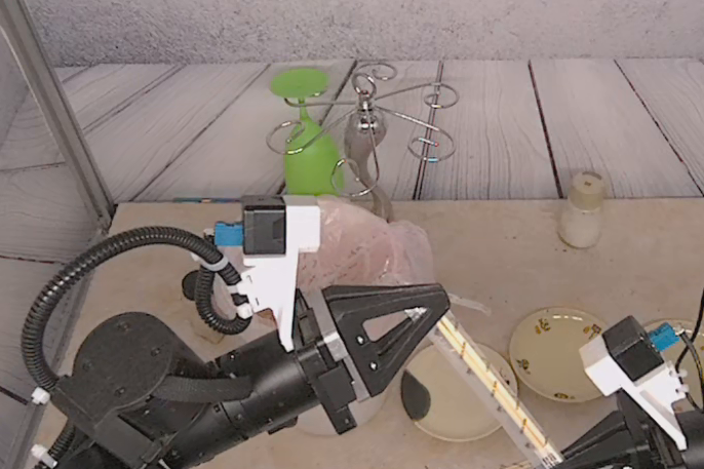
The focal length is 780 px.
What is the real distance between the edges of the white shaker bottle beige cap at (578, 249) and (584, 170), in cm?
13.1
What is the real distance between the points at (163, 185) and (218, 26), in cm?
31.9
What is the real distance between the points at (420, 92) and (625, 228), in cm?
42.0
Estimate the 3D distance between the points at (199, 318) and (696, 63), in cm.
85.1
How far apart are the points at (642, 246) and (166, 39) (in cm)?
75.3
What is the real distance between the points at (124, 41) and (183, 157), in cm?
20.8
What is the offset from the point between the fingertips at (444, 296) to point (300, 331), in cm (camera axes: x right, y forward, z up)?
-8.8, -4.8, -2.0
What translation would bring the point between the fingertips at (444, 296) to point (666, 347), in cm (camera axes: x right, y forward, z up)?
14.9, 0.5, -3.5
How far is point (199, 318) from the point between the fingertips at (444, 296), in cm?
15.9
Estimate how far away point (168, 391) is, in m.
0.415
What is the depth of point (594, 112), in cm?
115.2
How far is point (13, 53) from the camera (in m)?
1.027
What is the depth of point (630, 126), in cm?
117.1
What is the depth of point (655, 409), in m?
0.524
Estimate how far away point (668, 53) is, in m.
1.074
